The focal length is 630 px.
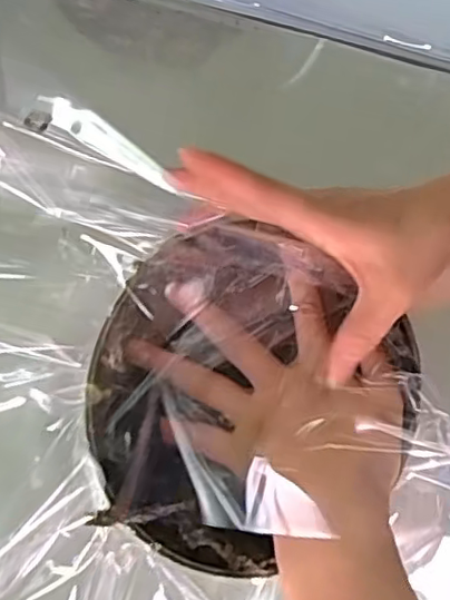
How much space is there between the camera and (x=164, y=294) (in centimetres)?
39.5

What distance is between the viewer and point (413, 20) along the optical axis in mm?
468

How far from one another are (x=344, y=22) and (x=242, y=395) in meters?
0.301

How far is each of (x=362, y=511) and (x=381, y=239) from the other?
0.394 ft

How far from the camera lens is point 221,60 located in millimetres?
481

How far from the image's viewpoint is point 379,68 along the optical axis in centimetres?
46.3

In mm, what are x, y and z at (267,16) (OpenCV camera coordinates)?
(32, -231, 478)

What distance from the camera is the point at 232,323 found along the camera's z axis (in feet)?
1.285

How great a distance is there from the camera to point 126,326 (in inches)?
14.77

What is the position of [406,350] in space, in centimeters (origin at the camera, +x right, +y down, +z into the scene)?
(9.9, 2.5, 34.5)

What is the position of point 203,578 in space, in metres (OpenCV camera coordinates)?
(-0.006, 0.124, 0.342)

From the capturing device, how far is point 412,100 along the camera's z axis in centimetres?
47.1

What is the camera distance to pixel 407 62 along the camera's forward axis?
18.06 inches

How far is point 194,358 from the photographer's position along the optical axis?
1.290 feet
